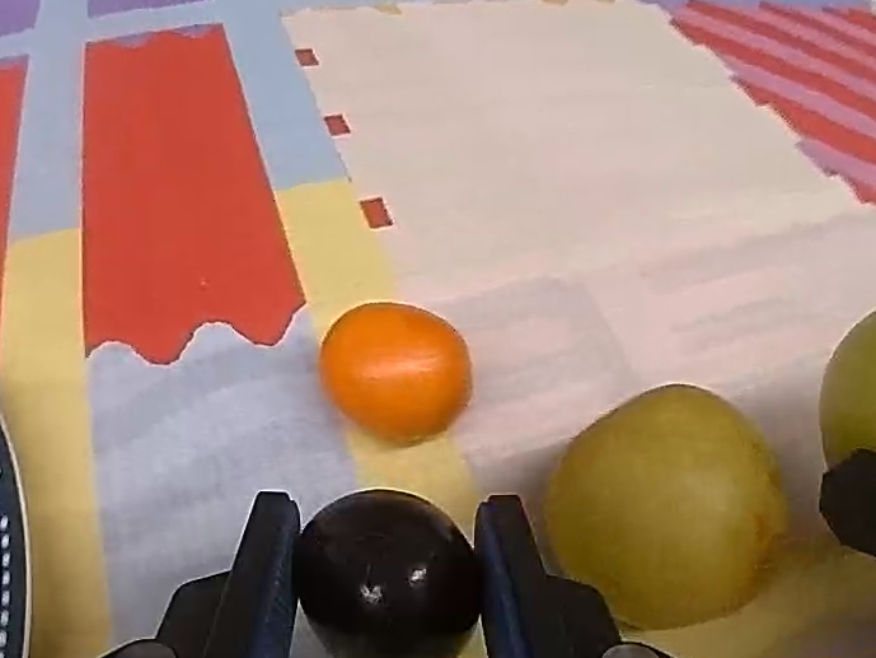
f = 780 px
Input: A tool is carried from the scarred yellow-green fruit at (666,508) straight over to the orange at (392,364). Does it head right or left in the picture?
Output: Left.
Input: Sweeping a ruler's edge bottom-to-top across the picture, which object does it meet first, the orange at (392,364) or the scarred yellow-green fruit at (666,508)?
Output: The scarred yellow-green fruit.
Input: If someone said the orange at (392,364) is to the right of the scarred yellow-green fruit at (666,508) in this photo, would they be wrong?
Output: Yes.
